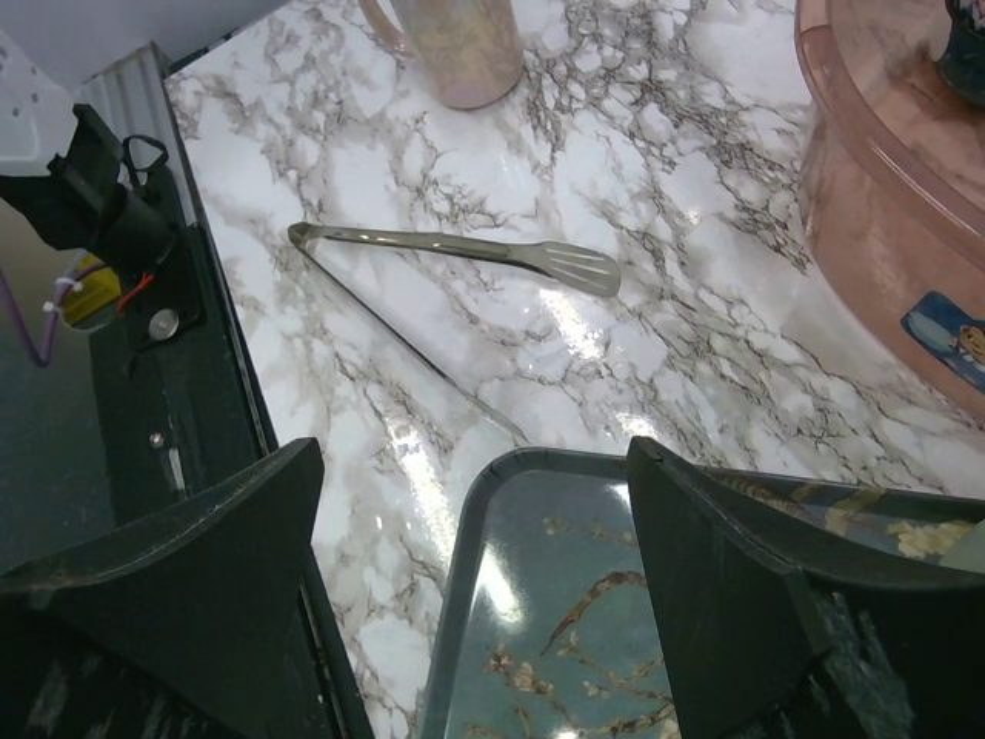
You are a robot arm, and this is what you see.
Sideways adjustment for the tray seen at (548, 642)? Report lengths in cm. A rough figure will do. 4 centimetres right
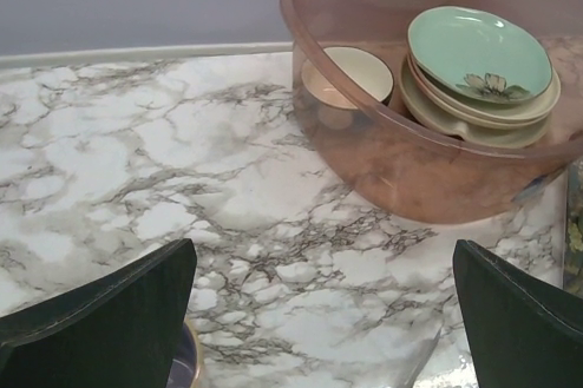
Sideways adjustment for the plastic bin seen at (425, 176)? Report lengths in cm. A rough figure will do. 8 centimetres right
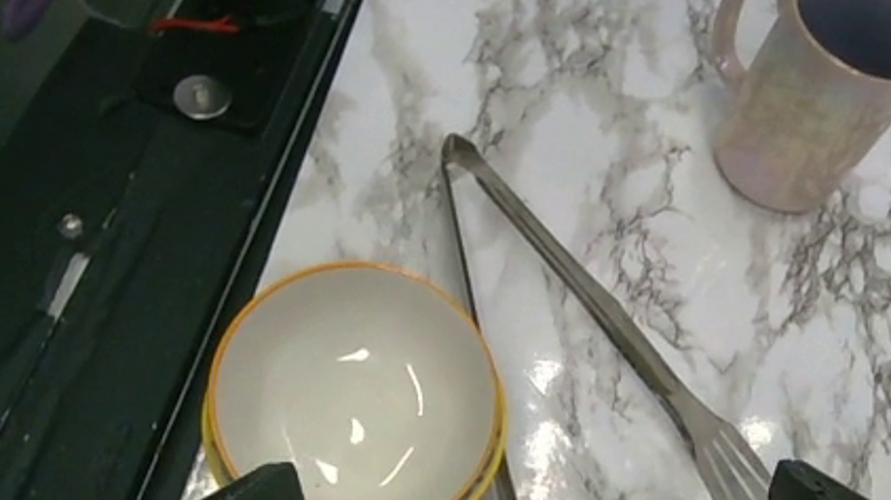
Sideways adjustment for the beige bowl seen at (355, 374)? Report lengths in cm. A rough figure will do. 8 centimetres left
